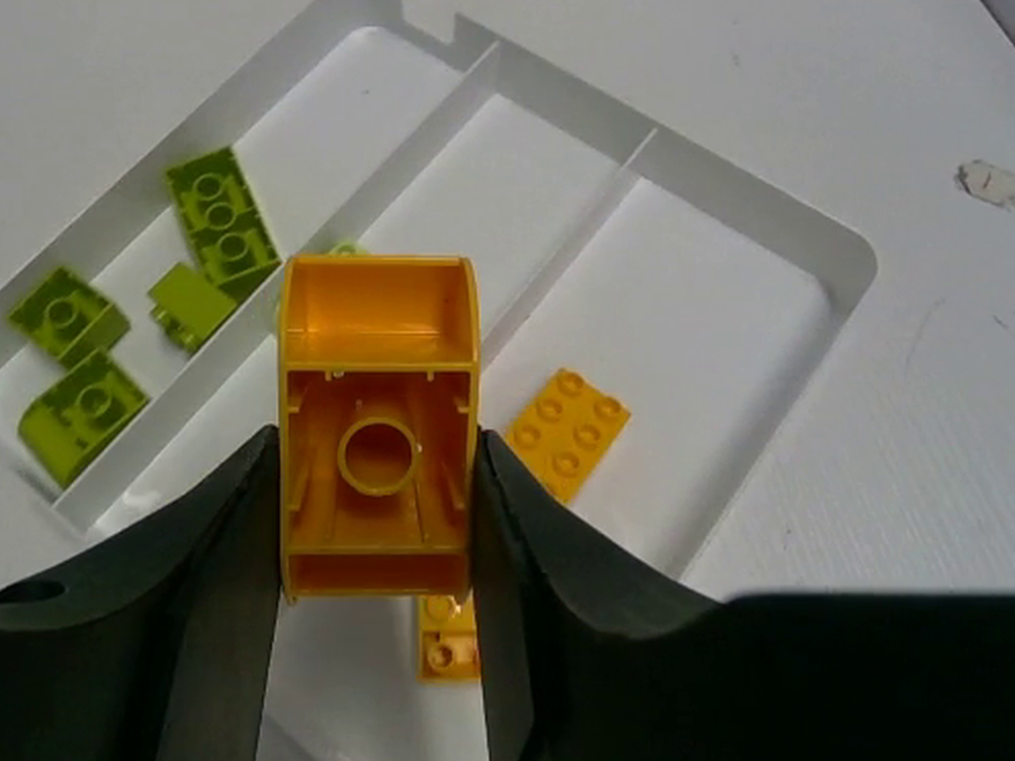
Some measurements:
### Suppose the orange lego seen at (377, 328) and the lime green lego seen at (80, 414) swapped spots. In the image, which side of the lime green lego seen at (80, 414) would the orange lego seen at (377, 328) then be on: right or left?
left

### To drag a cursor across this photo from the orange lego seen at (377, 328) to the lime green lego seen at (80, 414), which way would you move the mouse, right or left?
left

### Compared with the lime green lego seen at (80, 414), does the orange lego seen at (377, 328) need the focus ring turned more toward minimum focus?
yes

